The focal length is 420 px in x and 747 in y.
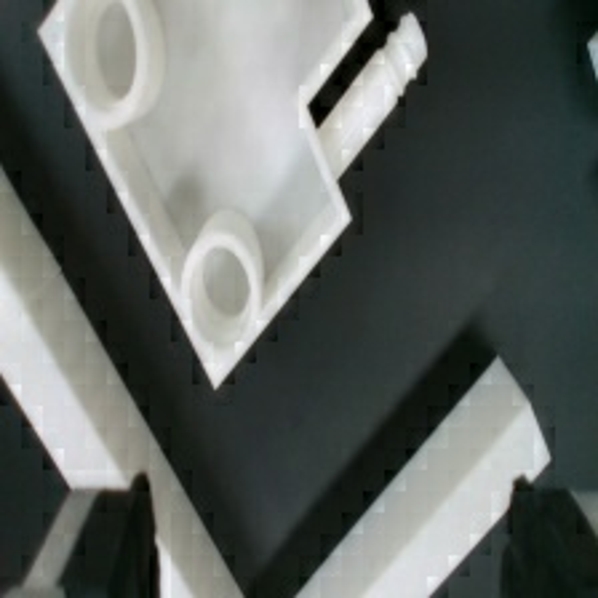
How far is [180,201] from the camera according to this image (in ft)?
0.634

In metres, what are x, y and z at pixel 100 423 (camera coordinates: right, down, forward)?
(-0.090, 0.032, 0.187)

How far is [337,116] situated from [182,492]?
13.2 cm

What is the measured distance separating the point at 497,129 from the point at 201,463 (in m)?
0.171

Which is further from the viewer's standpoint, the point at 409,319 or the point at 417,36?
the point at 409,319

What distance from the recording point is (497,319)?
21.0 centimetres

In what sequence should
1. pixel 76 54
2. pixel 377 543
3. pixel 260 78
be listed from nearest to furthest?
pixel 76 54 → pixel 260 78 → pixel 377 543

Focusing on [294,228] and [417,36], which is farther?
[294,228]

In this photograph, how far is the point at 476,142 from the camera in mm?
195

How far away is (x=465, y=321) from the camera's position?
0.210 meters

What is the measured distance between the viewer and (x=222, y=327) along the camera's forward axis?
7.57 inches

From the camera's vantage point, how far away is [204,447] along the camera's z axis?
0.714ft

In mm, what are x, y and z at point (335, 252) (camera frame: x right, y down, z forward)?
(15, -11, 202)

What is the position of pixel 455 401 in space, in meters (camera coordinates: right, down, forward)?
(0.078, 0.031, 0.217)

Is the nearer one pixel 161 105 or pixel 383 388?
pixel 161 105

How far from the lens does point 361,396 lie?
215mm

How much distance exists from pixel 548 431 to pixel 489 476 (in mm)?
53

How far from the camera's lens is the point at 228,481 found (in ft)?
0.727

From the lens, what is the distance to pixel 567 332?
21.2 centimetres

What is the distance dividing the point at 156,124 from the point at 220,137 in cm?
2.8

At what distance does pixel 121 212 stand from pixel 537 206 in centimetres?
19.5

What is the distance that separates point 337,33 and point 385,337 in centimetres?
8.5

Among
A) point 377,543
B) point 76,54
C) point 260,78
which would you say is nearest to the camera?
point 76,54
